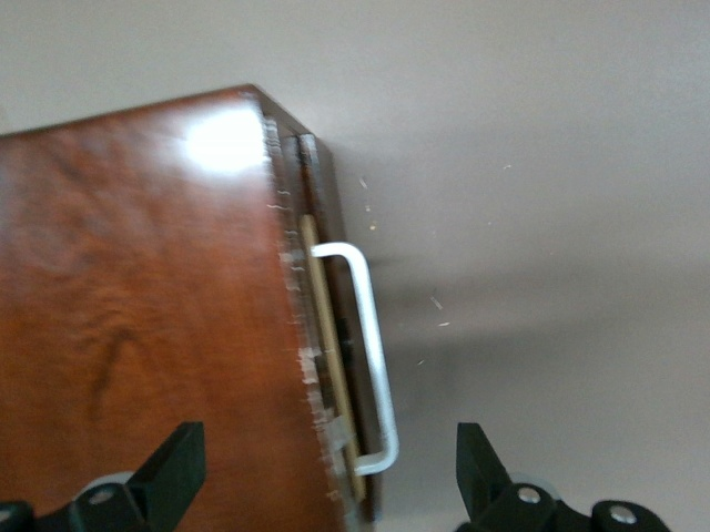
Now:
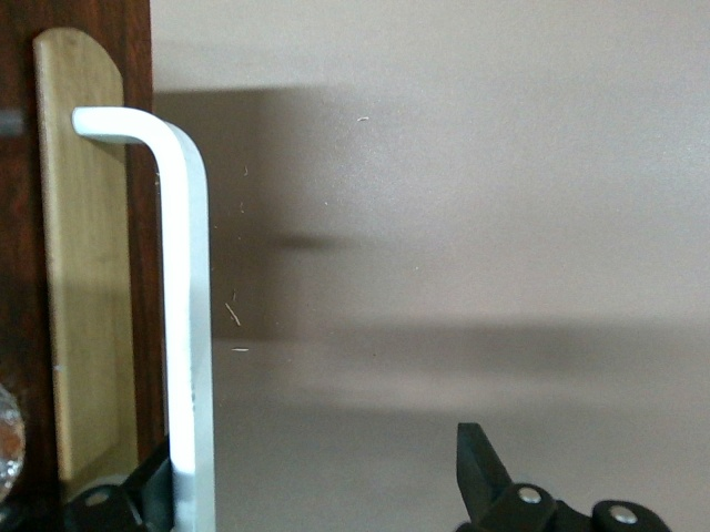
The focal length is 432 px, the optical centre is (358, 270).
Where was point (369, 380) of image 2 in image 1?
[531, 327]
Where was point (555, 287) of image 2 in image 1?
[640, 250]
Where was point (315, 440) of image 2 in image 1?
[500, 371]
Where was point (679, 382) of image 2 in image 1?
out of view
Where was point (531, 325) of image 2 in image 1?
[628, 275]
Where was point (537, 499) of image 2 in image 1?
on the gripper
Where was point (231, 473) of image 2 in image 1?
[446, 404]
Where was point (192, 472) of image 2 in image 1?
moved
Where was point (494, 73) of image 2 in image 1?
[588, 126]
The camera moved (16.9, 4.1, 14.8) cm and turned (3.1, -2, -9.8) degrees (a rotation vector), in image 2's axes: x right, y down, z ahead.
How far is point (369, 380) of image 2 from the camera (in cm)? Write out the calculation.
In image 1: (531, 327)
Lens distortion: small
Without the rotation = (531, 327) rotated by (-3.1, 2, 9.8) degrees = (536, 383)
Disparity in x = 536 - 369 = 167 px
Pixels from centre = 536 - 358 = 178 px
Depth = (focal length * move right - pixels from centre * move ahead) / disparity = (432 * 16.9 - 178 * 14.8) / 167 = (7300.8 - 2634.4) / 167 = 4666.4 / 167 = 27.9 cm
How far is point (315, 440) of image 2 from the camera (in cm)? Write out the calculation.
In image 1: (500, 371)
Lens distortion: small
Without the rotation = (500, 371) rotated by (-3.1, 2, 9.8) degrees = (497, 422)
Disparity in x = 497 - 315 = 182 px
Pixels from centre = 497 - 358 = 139 px
Depth = (focal length * move right - pixels from centre * move ahead) / disparity = (432 * 16.9 - 139 * 14.8) / 182 = (7300.8 - 2057.2) / 182 = 5243.6 / 182 = 28.8 cm
